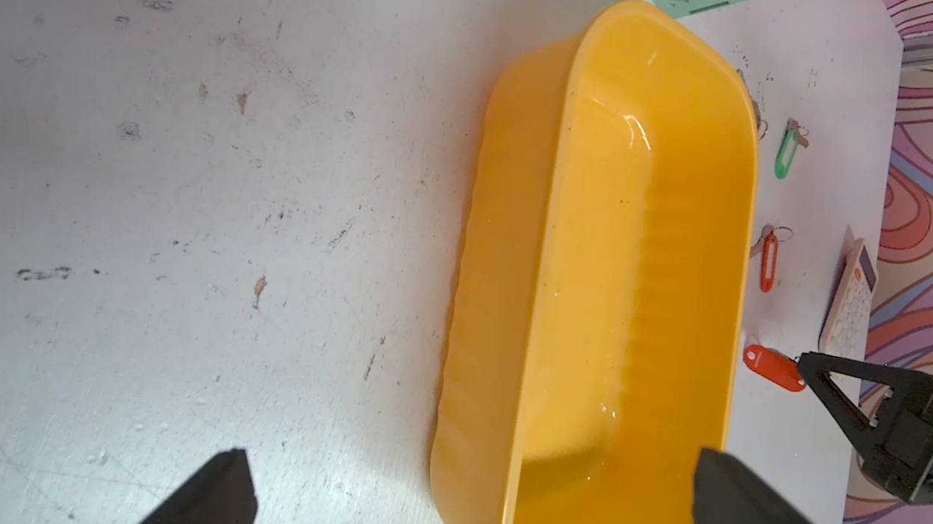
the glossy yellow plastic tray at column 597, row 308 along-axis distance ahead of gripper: 17.7 centimeters
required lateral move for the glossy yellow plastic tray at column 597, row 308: Right
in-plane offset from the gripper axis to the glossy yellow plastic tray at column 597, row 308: Right 7.8 centimeters, then down 10.1 centimeters
